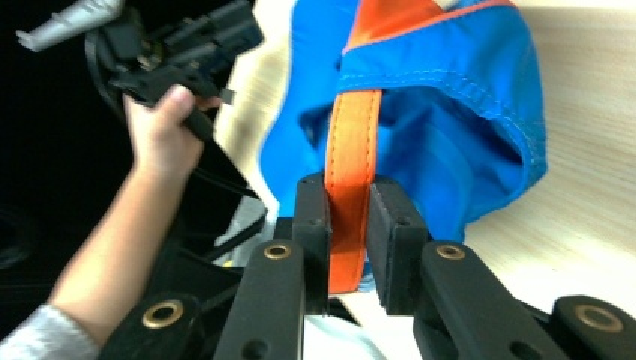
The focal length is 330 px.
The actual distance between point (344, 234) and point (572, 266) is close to 100 mm.
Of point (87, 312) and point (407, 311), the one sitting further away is point (87, 312).
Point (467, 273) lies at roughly 63 mm from the camera.
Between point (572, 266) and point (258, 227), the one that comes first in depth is point (572, 266).
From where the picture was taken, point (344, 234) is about 105 mm away.
